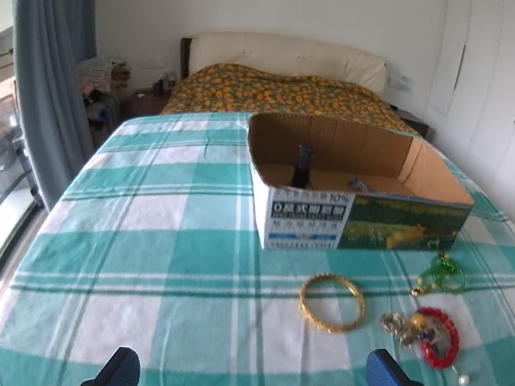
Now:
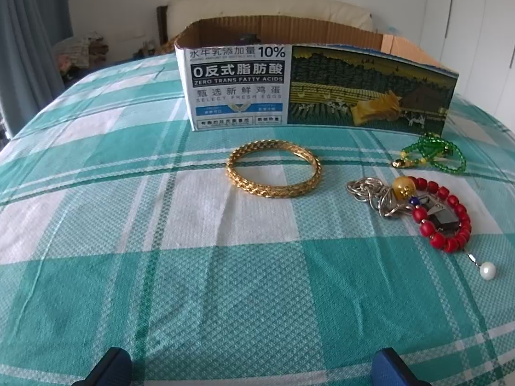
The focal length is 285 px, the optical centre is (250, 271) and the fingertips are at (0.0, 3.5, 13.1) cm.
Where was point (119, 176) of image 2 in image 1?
[210, 294]
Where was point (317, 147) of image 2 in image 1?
[360, 278]
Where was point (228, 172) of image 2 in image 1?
[301, 307]
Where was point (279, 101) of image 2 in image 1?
[334, 233]
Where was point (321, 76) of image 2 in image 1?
[370, 216]
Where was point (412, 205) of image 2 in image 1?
[421, 338]
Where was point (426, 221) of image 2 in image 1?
[429, 349]
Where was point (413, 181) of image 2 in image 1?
[425, 316]
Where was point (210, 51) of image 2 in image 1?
[291, 192]
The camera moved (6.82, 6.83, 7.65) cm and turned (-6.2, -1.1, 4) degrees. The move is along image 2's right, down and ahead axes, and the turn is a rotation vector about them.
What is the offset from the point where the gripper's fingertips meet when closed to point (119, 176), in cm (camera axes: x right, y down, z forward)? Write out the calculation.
Same point in image 1: (210, 294)
Lens distortion: too large to triangulate
Depth by eye ≈ 19.3 cm
Right of the camera ≈ -10.1 cm
Down from the camera ≈ -7.2 cm
From the fingertips = (right, down, depth) - fingertips = (-10.1, -7.2, 19.3) - (0.0, 3.5, 13.1) = (-10.1, -10.7, 6.2) cm
Is that point where the fingertips would close? no
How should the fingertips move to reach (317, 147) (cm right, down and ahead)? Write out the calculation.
Same point in image 1: (360, 278)
Lens distortion: too large to triangulate
Depth by eye ≈ 21.2 cm
Right of the camera ≈ 5.4 cm
Down from the camera ≈ -10.0 cm
From the fingertips = (right, down, depth) - fingertips = (5.4, -10.0, 21.2) - (0.0, 3.5, 13.1) = (5.4, -13.5, 8.1) cm
Is that point where the fingertips would close? no
